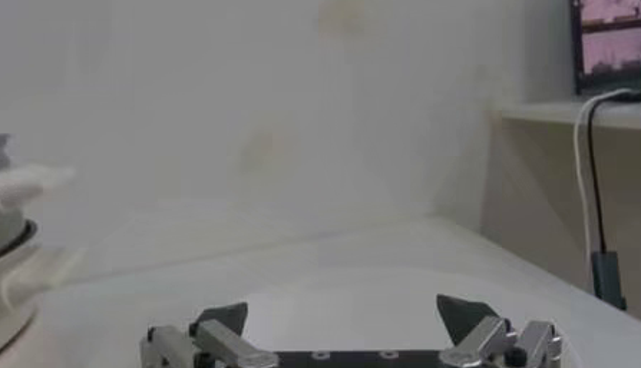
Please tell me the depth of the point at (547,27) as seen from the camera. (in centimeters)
77.0 cm from the camera.
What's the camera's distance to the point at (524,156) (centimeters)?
79.5 cm, roughly.
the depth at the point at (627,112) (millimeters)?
530 mm from the camera.
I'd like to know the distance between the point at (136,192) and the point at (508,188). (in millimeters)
Somewhere around 590 mm.
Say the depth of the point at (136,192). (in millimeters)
Around 660 mm.
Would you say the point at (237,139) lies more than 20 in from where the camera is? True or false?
True.
